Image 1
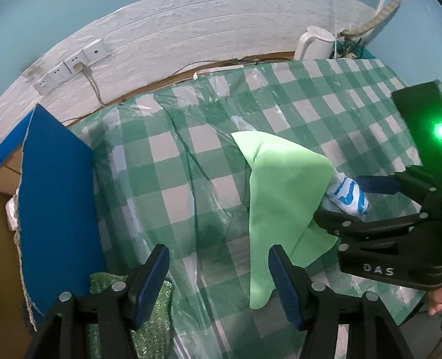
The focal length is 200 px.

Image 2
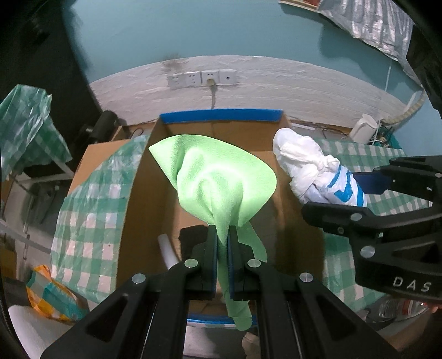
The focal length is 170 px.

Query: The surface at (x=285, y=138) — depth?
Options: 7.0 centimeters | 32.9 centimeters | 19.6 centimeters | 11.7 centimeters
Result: 11.7 centimeters
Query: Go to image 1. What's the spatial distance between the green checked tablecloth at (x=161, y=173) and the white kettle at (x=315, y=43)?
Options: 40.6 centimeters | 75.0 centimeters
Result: 75.0 centimeters
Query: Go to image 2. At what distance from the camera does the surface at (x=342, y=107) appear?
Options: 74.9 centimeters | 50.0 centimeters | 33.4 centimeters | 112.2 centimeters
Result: 74.9 centimeters
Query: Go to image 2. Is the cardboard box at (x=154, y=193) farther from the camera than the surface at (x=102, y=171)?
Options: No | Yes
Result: No
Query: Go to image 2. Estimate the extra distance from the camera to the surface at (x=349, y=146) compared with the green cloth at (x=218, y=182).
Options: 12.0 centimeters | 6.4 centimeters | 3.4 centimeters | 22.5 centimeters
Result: 22.5 centimeters
